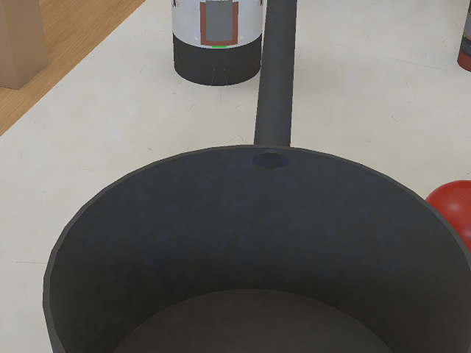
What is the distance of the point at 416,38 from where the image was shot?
0.790 metres

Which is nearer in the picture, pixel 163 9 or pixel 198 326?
pixel 198 326

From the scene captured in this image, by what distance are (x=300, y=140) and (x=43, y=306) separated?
35.3 cm

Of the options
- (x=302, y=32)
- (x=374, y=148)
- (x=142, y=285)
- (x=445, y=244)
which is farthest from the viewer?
(x=302, y=32)

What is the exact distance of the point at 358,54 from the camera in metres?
0.759

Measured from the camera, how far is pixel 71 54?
209.1 cm

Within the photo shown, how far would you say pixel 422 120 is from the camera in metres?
0.656

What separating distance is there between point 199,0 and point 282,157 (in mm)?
285

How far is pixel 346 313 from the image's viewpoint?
0.462m

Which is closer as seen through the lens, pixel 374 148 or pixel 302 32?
pixel 374 148

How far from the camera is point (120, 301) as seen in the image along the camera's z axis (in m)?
0.426

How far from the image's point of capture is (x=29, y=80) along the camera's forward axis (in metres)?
1.959

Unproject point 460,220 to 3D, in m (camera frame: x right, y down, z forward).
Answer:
(0.144, 0.028, 0.466)

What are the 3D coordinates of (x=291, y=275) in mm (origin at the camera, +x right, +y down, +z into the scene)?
(36, 64, 468)

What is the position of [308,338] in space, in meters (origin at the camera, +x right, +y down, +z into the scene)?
(0.045, 0.100, 0.446)

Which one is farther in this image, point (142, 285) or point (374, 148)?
point (374, 148)

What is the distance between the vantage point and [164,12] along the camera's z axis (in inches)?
32.87

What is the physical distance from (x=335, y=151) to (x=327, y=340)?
0.212 m

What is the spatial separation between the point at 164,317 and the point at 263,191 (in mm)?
104

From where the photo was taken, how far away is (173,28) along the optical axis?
69.9 centimetres

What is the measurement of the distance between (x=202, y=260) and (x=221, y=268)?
16mm

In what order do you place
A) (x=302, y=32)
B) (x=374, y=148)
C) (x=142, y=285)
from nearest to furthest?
(x=142, y=285) < (x=374, y=148) < (x=302, y=32)

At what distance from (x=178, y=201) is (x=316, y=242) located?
9.0cm
